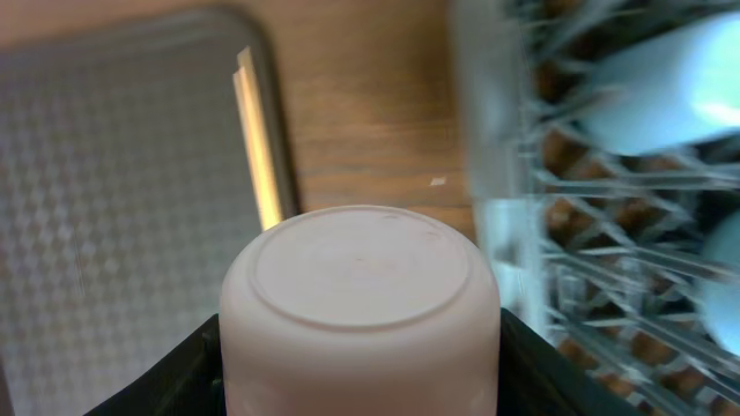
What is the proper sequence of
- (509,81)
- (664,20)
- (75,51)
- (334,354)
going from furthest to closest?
(75,51)
(664,20)
(509,81)
(334,354)

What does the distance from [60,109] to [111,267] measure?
0.461 ft

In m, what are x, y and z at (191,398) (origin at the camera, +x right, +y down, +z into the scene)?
(-0.038, 0.042, 0.081)

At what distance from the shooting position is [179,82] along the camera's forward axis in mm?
308

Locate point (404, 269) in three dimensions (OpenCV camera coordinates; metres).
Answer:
(0.009, 0.015, 0.086)

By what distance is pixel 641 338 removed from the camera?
0.286 m

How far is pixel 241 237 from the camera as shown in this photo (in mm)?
313

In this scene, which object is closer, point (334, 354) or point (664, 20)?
point (334, 354)

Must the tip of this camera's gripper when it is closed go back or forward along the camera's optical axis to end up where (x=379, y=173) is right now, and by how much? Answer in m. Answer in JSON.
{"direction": "forward", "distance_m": 0.211}

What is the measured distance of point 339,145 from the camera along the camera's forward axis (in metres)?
0.306

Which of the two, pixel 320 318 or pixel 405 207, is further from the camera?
pixel 405 207

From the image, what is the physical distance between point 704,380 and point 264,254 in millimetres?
367

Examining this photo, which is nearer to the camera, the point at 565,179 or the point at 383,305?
the point at 383,305

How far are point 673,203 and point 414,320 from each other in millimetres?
296

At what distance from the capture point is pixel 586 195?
0.947 ft

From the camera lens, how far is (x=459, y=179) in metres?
0.303

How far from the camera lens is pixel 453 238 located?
96mm

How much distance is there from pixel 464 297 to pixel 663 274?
28.2 cm

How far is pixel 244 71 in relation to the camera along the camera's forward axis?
304 millimetres

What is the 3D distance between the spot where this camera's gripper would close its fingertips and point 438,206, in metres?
0.221

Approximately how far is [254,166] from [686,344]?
1.184 feet

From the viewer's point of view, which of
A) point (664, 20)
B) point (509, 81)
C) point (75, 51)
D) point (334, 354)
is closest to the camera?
point (334, 354)

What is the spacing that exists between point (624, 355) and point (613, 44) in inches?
9.30

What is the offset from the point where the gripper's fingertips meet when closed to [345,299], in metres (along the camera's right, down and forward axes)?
(-0.004, -0.015, -0.016)

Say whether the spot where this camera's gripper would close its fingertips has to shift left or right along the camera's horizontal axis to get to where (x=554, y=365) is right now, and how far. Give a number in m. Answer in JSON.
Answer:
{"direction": "right", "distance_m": 0.036}

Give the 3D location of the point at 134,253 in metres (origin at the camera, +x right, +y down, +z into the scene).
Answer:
(-0.198, 0.040, 0.318)

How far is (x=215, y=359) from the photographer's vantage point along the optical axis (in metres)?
0.089
